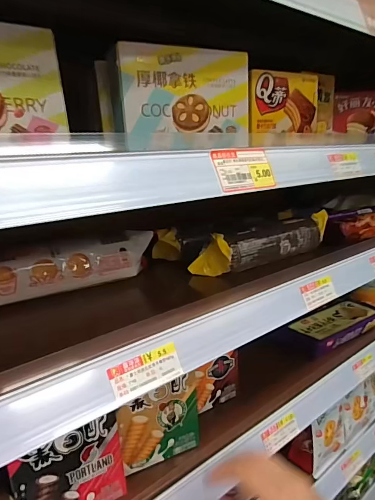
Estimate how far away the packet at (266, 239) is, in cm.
52.0
